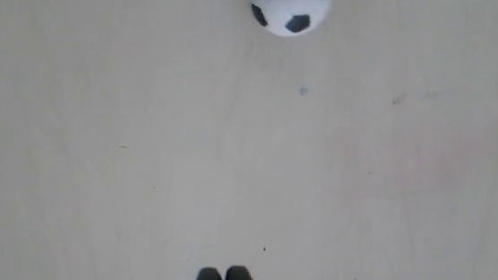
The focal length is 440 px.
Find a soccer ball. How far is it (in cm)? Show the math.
Position in the image: (289, 11)
Endpoints: (252, 10), (328, 10)
Size in the image = 328 - 252 = 76 px
True size: about 3.2 cm
Depth = focal length * true size / size in the image = 440 * 3.2 / 76 = 18.5 cm
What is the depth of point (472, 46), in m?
0.23
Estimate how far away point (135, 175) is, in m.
0.22
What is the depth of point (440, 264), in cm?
26.2
